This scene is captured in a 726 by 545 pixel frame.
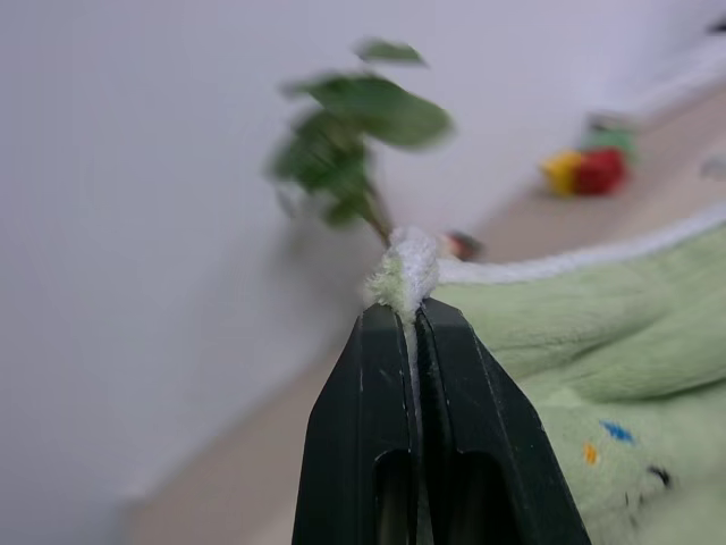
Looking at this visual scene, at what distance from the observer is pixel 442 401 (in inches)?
2.56

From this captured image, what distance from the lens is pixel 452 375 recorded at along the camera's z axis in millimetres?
68

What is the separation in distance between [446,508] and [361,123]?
315mm

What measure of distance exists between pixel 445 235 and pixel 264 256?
0.230m

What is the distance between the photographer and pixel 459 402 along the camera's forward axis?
65 millimetres

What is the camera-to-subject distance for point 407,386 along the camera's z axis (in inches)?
2.66

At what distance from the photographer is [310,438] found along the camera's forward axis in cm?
6.3

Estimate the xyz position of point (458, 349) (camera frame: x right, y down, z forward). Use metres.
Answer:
(0.016, 0.012, 0.074)

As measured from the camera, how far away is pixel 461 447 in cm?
5.9

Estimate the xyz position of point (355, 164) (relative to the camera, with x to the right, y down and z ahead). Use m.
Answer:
(-0.007, -0.092, 0.356)

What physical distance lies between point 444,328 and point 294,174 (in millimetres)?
306

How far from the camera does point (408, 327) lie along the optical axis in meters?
0.086

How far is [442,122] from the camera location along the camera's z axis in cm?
36.1

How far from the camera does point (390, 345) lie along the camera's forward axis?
0.247 feet

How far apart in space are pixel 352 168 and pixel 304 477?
31.9 cm

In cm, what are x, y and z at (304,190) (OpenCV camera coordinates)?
(-4.7, -7.0, 35.4)
